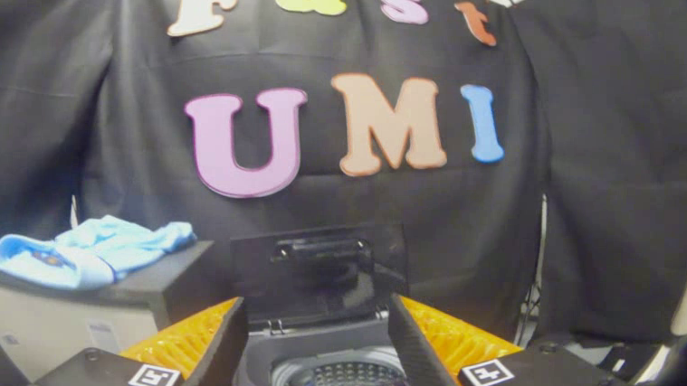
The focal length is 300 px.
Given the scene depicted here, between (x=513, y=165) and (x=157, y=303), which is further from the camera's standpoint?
(x=513, y=165)

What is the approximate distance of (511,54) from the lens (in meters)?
0.950

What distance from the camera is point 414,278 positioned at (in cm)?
79.8

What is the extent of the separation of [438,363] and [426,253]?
0.763 meters

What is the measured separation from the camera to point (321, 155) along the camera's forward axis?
738 millimetres

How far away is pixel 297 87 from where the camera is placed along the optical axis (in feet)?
2.387

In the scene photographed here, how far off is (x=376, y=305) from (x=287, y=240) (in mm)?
232

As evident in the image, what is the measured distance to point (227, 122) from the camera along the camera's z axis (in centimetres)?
68.4

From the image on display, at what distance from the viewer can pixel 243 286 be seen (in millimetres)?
502

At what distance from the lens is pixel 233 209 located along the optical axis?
68.8cm

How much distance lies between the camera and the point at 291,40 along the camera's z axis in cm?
72.7

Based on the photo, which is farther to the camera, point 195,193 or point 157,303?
point 195,193

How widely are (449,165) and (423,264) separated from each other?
1.097 feet

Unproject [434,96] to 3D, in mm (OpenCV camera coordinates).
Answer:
(280, -332, 823)

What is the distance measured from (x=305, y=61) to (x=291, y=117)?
0.197 m

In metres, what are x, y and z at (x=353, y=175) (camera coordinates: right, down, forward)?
(0.026, -0.050, 0.758)

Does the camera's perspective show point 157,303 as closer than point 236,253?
Yes
